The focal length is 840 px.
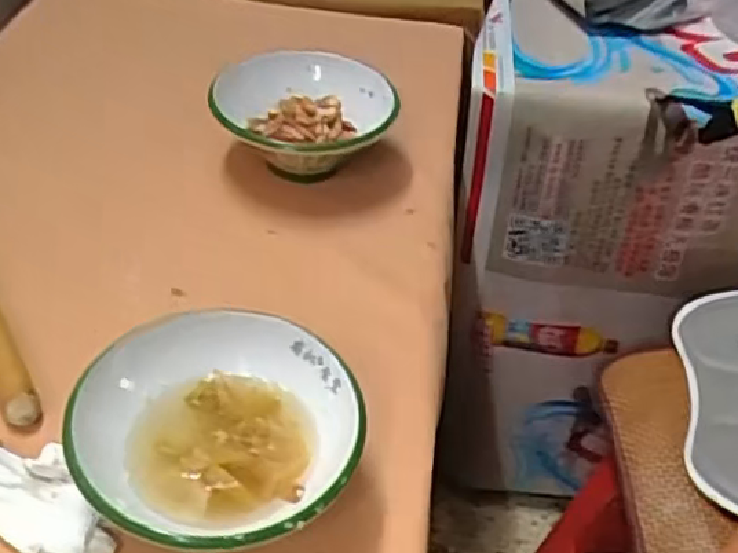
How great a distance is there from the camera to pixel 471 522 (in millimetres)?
1365

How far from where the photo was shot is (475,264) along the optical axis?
1.096 m

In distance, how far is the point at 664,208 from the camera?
101.5 cm

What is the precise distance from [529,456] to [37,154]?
87.0 cm

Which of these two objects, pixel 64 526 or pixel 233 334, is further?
pixel 233 334

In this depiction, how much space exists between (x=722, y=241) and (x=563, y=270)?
18.7cm

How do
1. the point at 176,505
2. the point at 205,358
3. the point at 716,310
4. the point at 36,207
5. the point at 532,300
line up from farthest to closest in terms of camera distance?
the point at 36,207 > the point at 532,300 > the point at 716,310 > the point at 205,358 > the point at 176,505

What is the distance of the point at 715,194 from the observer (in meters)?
1.001

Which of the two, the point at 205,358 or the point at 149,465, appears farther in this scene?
the point at 205,358

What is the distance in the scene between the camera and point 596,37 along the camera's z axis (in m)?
1.107

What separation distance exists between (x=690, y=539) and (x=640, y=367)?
22.7 centimetres

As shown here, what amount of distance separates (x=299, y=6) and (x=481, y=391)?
0.621 meters

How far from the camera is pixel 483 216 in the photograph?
1048 millimetres

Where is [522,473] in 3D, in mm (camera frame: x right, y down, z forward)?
(241, 311, 1341)

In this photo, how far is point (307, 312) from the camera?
872 millimetres

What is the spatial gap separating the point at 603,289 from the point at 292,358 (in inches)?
23.67

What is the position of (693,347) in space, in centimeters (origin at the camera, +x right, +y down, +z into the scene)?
(35.7, 7.8, 94.8)

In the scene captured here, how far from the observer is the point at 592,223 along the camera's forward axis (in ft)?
3.397

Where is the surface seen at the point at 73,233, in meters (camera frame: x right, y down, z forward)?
(-0.444, -0.065, 1.253)

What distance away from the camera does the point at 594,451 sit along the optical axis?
1289 millimetres

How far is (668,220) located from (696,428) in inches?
10.45

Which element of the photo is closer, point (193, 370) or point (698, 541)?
point (193, 370)

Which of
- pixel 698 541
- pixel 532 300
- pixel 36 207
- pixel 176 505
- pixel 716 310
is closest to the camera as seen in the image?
pixel 176 505
